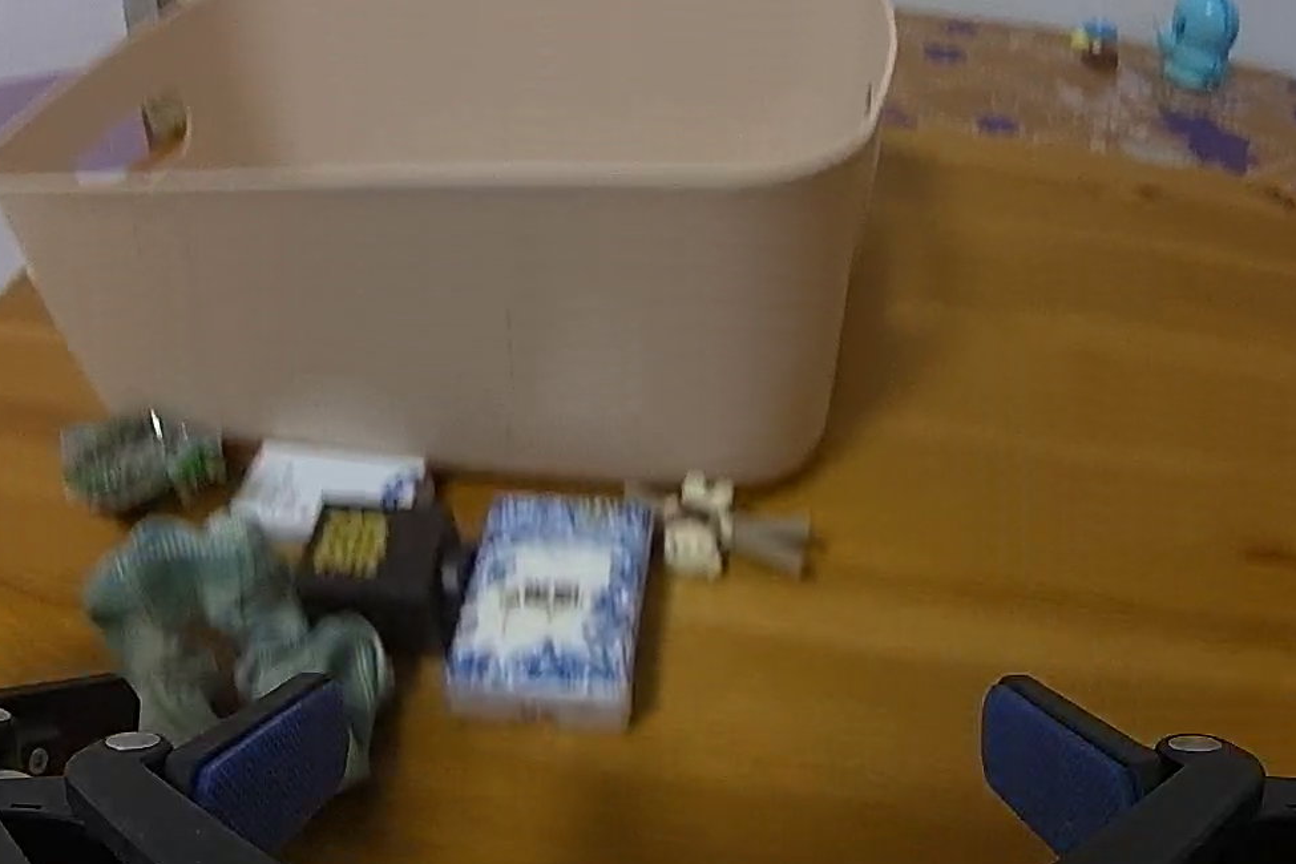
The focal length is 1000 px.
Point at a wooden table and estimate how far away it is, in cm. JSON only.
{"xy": [1149, 452], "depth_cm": 32.4}
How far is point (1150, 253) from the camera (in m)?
0.41
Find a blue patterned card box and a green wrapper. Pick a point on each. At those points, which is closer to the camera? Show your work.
Blue patterned card box: at (550, 617), depth ~ 25.6 cm
Green wrapper: at (133, 459), depth ~ 29.8 cm
Compare the depths: 25.6 < 29.8
Answer: blue patterned card box
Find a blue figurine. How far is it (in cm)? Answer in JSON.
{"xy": [1202, 33], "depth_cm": 52.7}
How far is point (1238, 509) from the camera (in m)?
0.30
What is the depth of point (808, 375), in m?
0.28
